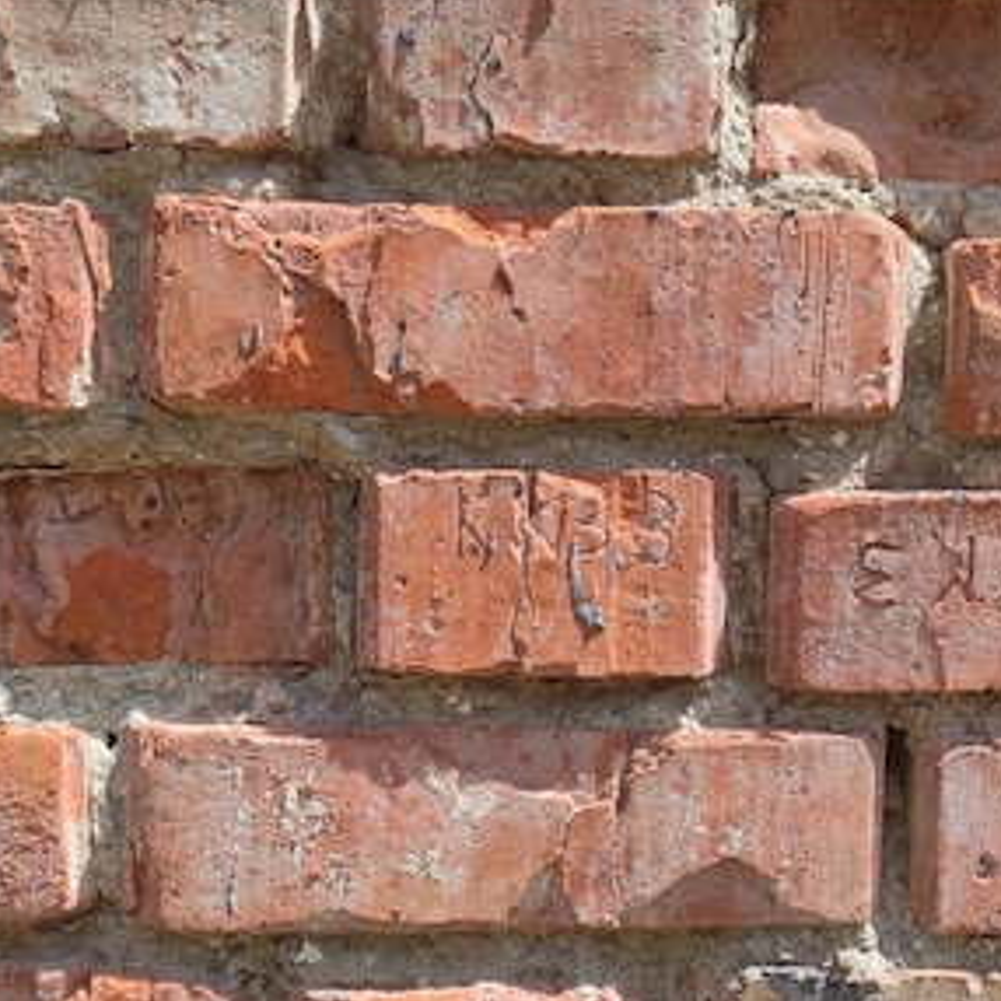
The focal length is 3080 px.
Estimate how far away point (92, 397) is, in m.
1.030
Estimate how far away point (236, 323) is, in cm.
102.0
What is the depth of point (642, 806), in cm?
103.8
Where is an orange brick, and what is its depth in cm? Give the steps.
Pixel: (523, 309)
Edges: (152, 302), (901, 316)
Apparent size = sqrt((901 - 152)**2 + (316 - 302)**2) = 749 px
Actual size ~ 24.9 cm
Depth = focal length * actual size / apparent size = 3080 * 24.9 / 749 = 102.4 cm
